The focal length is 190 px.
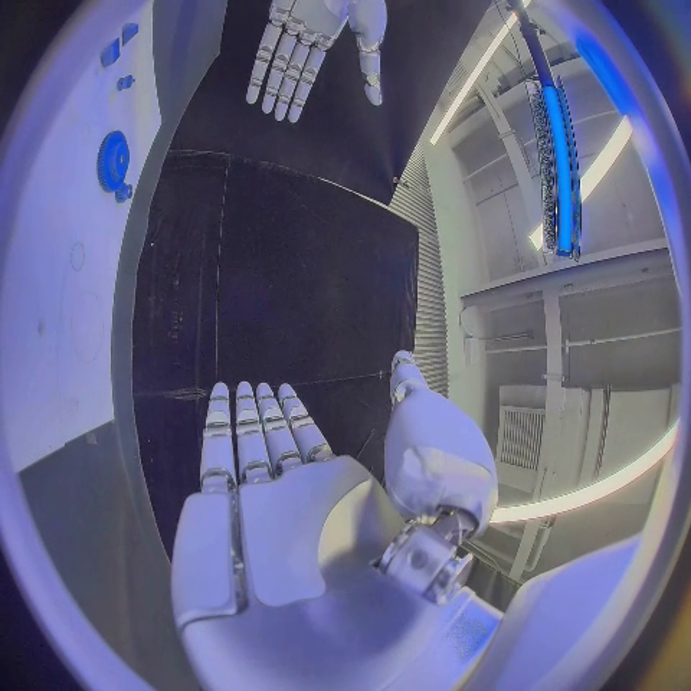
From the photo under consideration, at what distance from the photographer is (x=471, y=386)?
1822 mm

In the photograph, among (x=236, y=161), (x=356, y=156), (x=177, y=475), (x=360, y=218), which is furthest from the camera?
(x=360, y=218)

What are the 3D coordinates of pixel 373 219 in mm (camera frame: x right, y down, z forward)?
(199, -576, 1019)

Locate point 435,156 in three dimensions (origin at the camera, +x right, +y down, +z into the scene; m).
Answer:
(1.105, -1.731, 1.661)

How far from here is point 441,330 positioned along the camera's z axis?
151.3cm

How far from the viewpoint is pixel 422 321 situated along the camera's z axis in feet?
4.481

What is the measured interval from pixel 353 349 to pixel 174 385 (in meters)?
0.786

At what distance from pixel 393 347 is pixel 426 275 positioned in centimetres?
67.1

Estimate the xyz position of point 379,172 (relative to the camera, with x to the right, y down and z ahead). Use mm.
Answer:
(219, -752, 885)

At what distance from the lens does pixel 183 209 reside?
538 mm

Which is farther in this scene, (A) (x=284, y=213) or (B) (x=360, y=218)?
(B) (x=360, y=218)

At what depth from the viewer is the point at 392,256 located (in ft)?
3.603

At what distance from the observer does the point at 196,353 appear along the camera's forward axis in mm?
601

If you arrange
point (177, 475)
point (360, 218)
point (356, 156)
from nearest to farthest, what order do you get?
1. point (177, 475)
2. point (356, 156)
3. point (360, 218)

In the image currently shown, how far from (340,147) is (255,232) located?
0.500 metres

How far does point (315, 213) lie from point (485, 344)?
2.381m

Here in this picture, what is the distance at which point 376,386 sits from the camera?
1.037 meters

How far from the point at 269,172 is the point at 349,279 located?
1.829 feet

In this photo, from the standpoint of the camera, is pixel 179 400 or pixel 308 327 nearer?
pixel 179 400

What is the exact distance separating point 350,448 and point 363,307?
585 mm

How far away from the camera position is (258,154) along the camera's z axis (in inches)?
25.09

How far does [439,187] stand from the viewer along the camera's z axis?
1.646 m

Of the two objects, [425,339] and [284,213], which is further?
[425,339]
